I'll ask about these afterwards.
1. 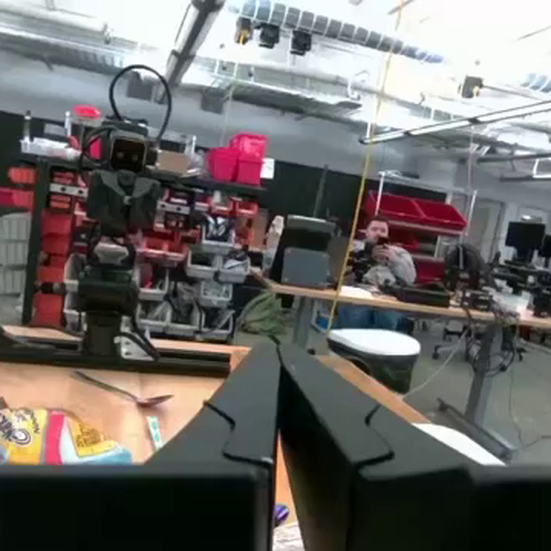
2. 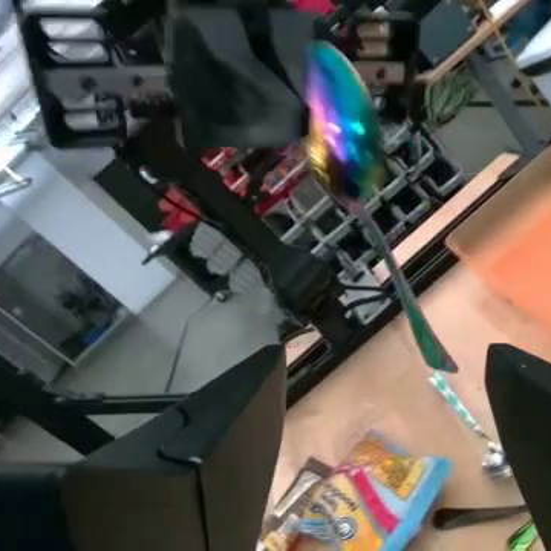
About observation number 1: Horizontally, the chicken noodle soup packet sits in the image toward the left.
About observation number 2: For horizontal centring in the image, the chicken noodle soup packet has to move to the left.
